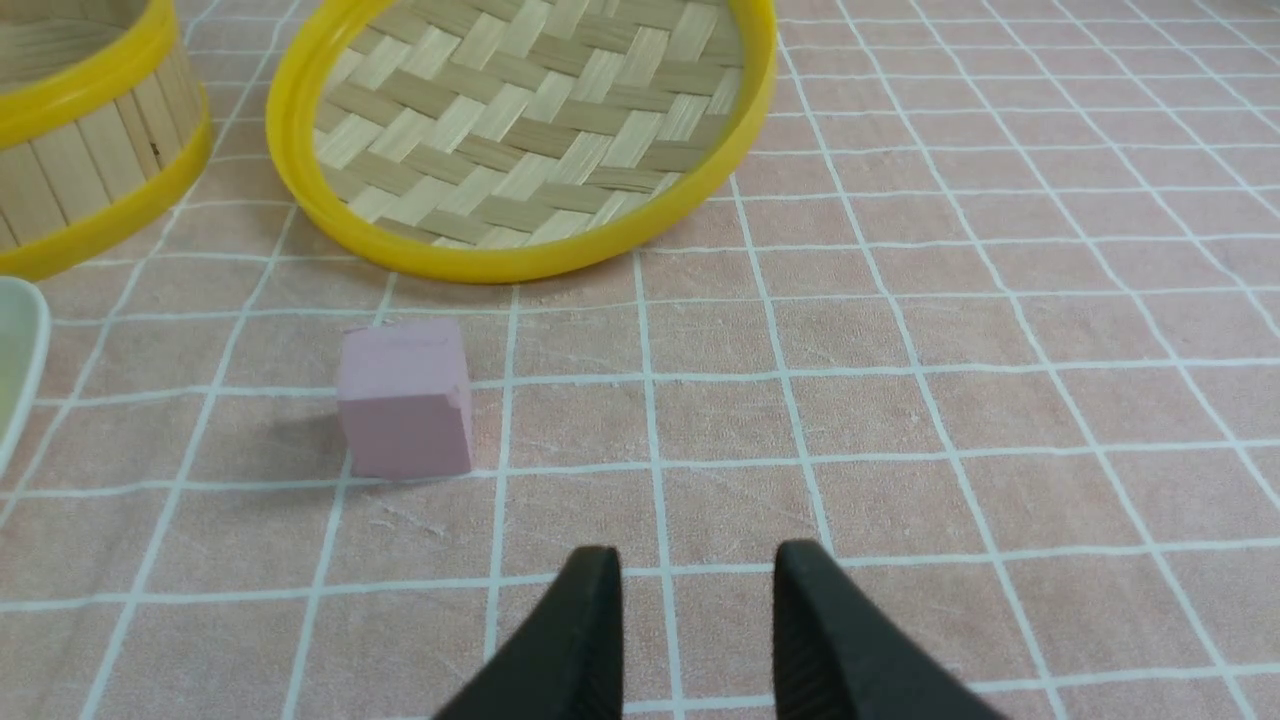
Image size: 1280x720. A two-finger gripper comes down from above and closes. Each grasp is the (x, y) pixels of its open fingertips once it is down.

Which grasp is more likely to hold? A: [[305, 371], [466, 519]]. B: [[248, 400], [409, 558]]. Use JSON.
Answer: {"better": "A", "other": "slips"}

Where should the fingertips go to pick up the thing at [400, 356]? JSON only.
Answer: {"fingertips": [[320, 427], [506, 410]]}

